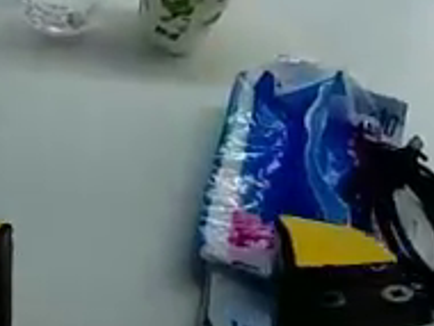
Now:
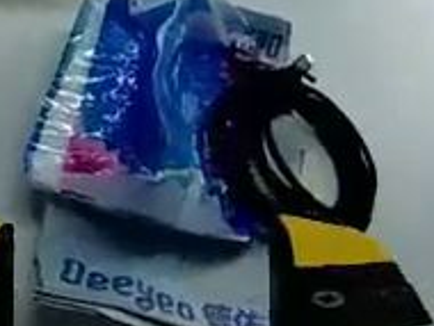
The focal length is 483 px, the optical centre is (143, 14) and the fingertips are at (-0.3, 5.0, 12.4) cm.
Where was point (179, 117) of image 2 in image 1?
[332, 197]
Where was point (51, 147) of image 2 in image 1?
[219, 221]
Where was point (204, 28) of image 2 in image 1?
[339, 109]
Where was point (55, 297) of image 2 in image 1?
out of view
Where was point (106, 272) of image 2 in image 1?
out of view
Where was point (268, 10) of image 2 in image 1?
[388, 92]
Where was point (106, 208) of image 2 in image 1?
[266, 276]
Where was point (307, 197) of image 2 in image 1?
[419, 263]
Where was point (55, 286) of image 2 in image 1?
out of view
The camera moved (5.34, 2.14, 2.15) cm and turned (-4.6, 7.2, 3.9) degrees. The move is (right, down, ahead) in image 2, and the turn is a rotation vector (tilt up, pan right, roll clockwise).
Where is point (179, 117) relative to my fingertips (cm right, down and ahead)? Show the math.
In image 1: (332, 197)
Lens distortion: too large to triangulate
Estimated depth ~ 20.1 cm
Right of the camera = (x - centre x) * depth / focal length = (179 - 143) * 20.1 / 483 = 1.5 cm
Down from the camera = (y - centre y) * depth / focal length = (117 - 14) * 20.1 / 483 = 4.3 cm
Offset = (right, down, depth) - fingertips = (1.5, 4.3, 20.1) - (-0.3, 5.0, 12.4) = (1.8, -0.7, 7.7) cm
If I closed now, would that point be between the fingertips? no
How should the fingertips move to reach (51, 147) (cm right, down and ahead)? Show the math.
In image 1: (219, 221)
Lens distortion: too large to triangulate
Estimated depth ~ 19.9 cm
Right of the camera ~ -4.0 cm
Down from the camera ~ 5.7 cm
Offset = (right, down, depth) - fingertips = (-4.0, 5.7, 19.9) - (-0.3, 5.0, 12.4) = (-3.7, 0.7, 7.5) cm
If I closed now, would that point be between the fingertips? no
